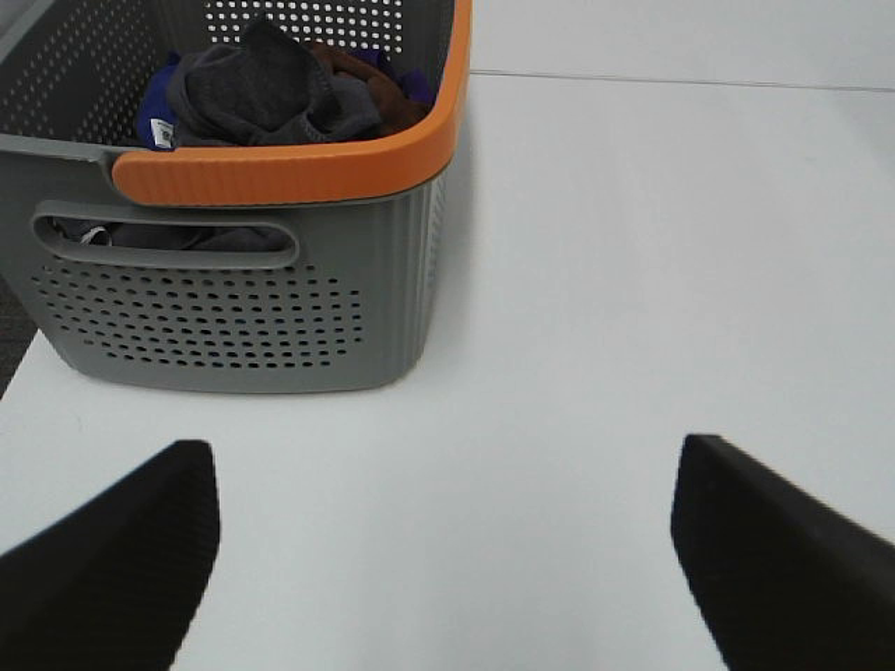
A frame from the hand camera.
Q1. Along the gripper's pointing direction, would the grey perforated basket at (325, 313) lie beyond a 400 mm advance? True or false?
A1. False.

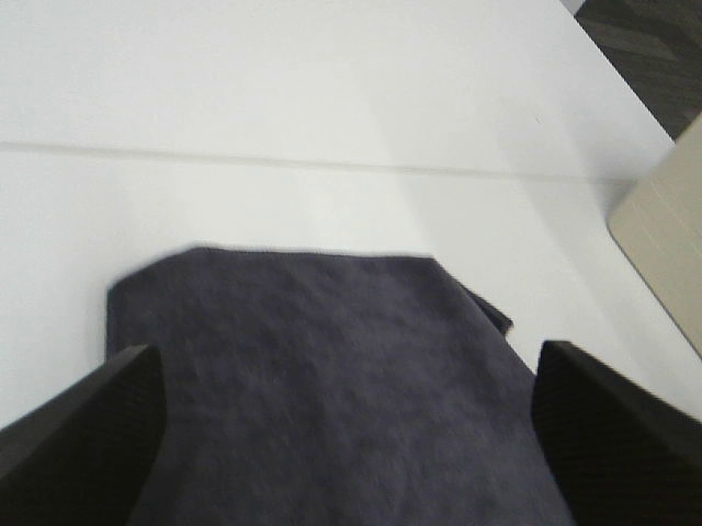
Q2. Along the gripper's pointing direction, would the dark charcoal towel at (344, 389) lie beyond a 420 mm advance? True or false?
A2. False.

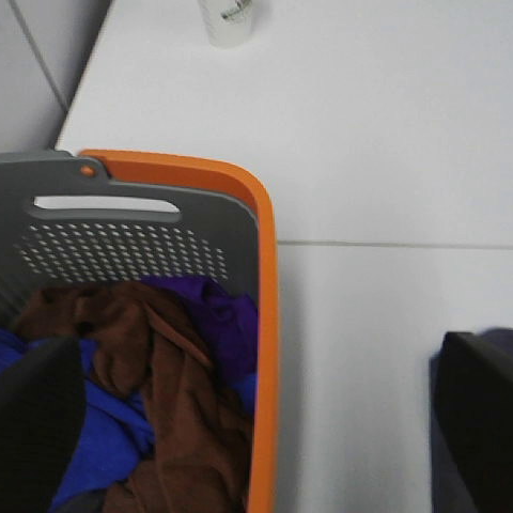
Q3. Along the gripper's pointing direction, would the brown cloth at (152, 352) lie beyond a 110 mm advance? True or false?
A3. True.

